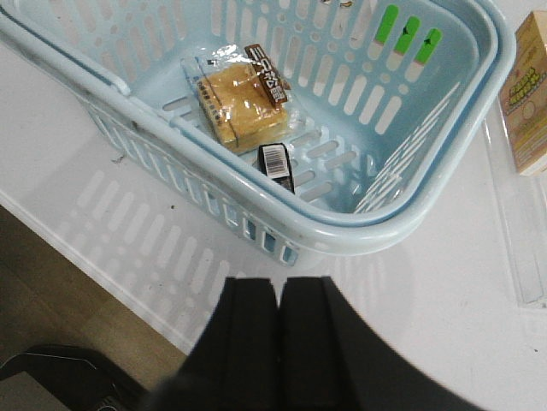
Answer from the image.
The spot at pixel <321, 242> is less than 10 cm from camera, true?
no

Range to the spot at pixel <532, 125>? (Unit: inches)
That's 17.1 in.

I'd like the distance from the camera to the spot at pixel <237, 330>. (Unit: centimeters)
About 8.8 cm.

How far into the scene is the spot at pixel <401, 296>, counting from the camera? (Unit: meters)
The depth is 0.391 m.

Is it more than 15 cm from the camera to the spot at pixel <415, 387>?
no

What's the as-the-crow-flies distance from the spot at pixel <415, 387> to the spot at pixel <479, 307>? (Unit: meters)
That's roughly 0.374 m.

